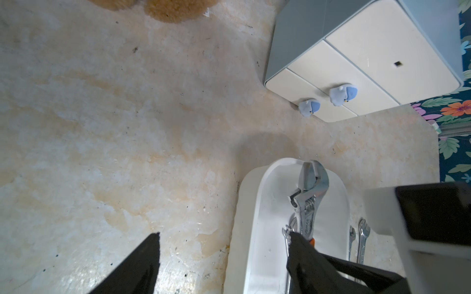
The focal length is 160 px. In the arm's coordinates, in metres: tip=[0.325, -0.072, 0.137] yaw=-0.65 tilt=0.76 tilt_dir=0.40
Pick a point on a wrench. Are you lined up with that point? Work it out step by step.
Wrench: at (362, 223)
Where the gripper would land if lowered vertically: (185, 207)
Offset right in the picture ≈ 0.378 m
Offset up in the picture ≈ -0.056 m
Picture right, in the arm's axes = (cos(yaw), sin(yaw)) = (cos(-0.65), sin(-0.65)) = (0.796, -0.605)
Picture up, in the arm's axes = (-sin(yaw), cos(yaw)) = (0.605, 0.796)
Move = offset right · picture right + offset up · picture up = 0.378 · (0.796, -0.605) + (-0.056) · (0.605, 0.796) = (0.267, -0.273) m
New position = tip + move = (0.325, -0.072) + (0.267, -0.273) = (0.592, -0.345) m
Distance to move = √(0.267² + (-0.273)²) = 0.382 m
Lined up (within 0.02 m)? 0.382 ≥ 0.02, so no
